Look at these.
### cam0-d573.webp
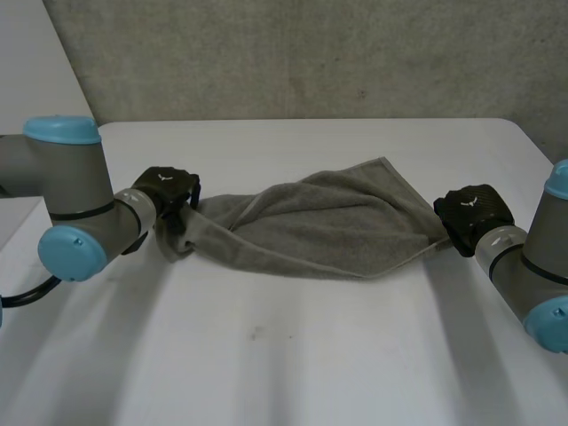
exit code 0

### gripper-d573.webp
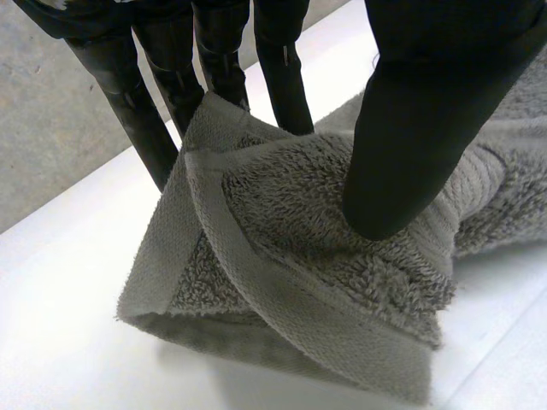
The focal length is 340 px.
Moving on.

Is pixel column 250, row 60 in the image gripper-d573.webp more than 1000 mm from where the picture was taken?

No

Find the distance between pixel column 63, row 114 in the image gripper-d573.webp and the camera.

484 mm

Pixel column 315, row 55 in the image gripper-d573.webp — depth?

476 mm

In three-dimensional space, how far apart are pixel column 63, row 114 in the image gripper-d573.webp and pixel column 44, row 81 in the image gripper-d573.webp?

47 mm

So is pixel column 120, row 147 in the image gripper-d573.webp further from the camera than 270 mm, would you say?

Yes

